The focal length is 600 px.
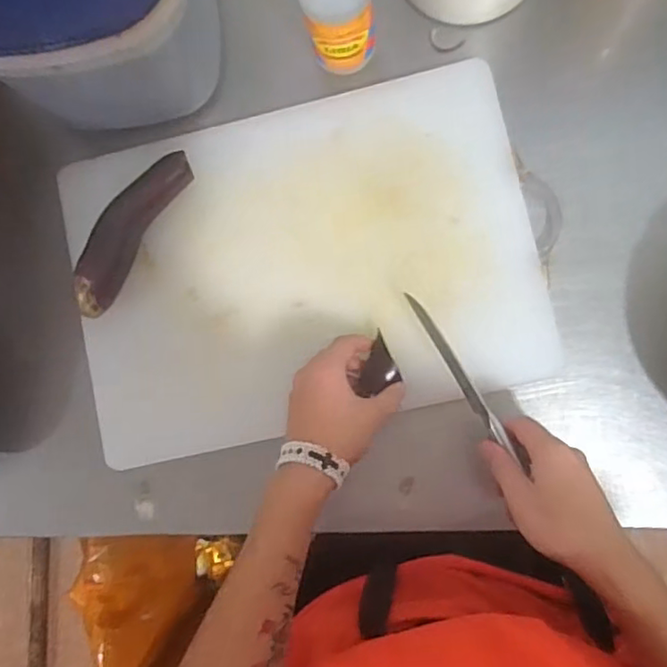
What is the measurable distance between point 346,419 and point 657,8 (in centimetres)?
51.1

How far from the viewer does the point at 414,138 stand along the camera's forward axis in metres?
0.560

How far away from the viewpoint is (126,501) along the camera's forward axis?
57.7cm

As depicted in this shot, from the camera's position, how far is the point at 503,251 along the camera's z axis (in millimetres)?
557

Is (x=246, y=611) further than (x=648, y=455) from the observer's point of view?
No

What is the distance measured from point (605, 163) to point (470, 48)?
0.178 meters

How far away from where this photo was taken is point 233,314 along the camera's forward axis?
0.571 m

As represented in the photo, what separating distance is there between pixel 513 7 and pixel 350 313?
0.350 meters

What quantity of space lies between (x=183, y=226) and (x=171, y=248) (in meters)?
0.024

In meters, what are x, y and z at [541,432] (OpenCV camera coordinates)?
(0.162, 0.077, 0.465)

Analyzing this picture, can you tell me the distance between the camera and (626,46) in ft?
1.965

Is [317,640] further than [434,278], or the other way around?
[434,278]

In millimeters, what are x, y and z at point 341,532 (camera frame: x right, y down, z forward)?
(9, 203, 611)

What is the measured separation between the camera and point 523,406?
0.556 meters

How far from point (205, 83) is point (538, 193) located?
349 mm

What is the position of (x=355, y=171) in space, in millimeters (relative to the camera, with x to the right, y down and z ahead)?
(20, -152, 558)

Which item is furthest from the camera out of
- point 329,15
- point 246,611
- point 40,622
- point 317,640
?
point 40,622

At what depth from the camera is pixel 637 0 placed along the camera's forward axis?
0.595 m

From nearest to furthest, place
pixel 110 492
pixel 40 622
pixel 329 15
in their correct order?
pixel 329 15 → pixel 110 492 → pixel 40 622

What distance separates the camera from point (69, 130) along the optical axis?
2.034ft

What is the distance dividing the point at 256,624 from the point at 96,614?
1.709 ft

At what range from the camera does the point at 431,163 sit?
55.9cm

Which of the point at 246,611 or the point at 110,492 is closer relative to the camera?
the point at 246,611
